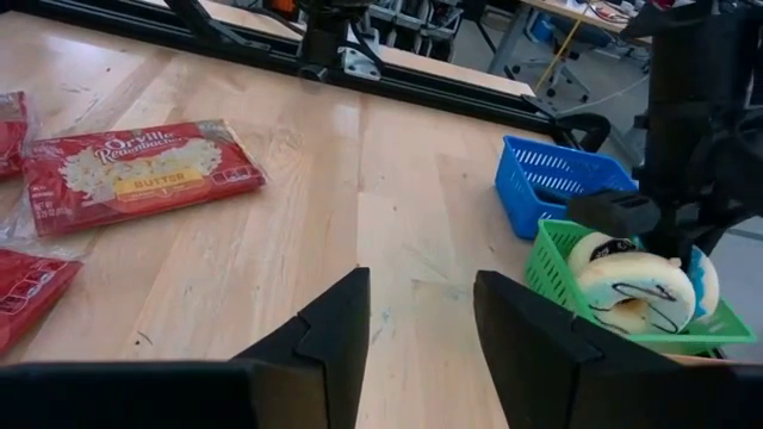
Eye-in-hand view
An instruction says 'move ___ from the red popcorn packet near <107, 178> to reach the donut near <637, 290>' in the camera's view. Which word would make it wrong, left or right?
left
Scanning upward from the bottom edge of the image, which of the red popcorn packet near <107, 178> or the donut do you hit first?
the donut
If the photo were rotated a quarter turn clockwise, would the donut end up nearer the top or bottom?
bottom
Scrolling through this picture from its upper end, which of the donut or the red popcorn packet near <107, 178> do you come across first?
the red popcorn packet
